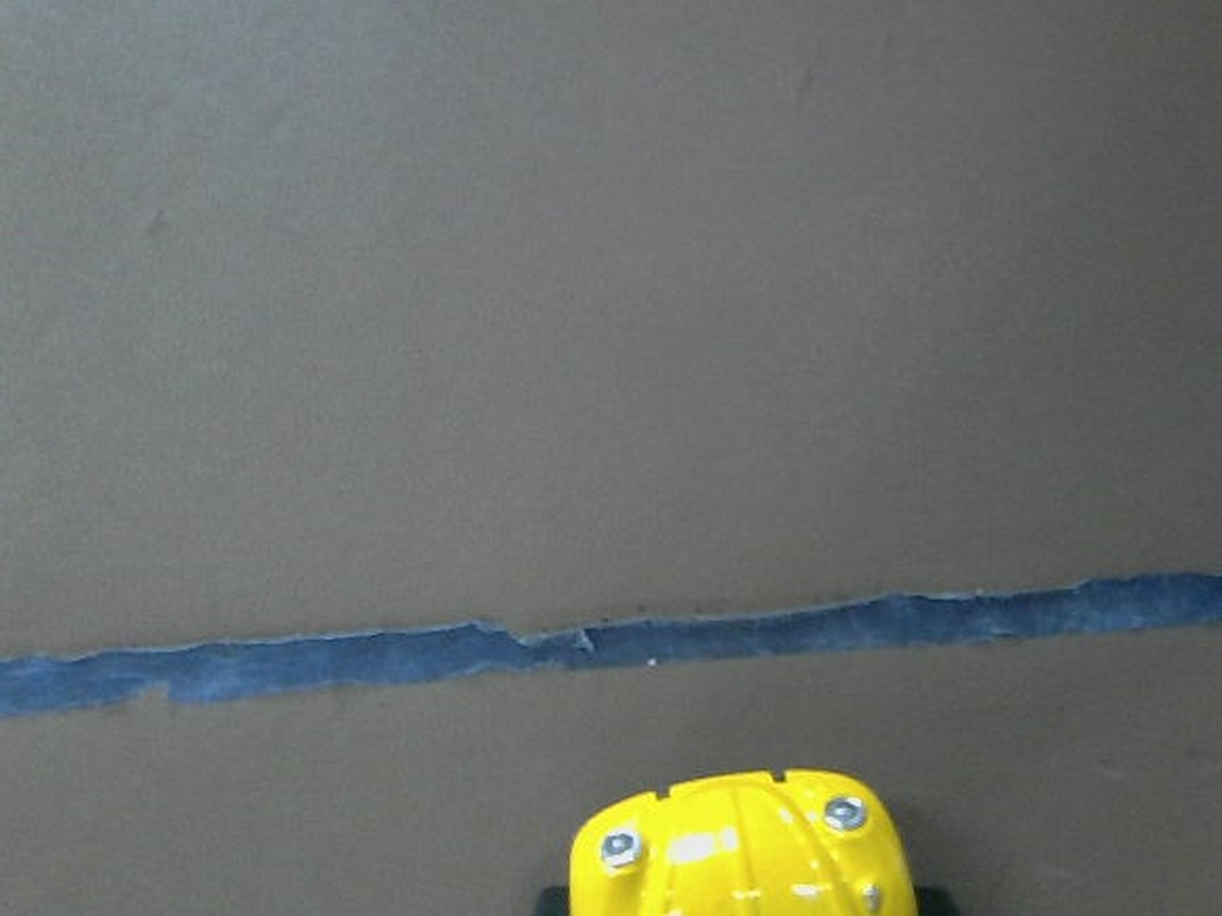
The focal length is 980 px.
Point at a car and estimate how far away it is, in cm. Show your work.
Position in the image: (798, 841)
Edge pixels: (575, 842), (900, 842)
Size in pixels = 900 - 575 = 325 px
Actual size ≈ 4.6 cm
Distance = focal length × actual size / size in pixels = 980 × 4.6 / 325 = 13.9 cm
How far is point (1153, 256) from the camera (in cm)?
19.8
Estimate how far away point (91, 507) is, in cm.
16.7
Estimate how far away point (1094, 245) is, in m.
0.197
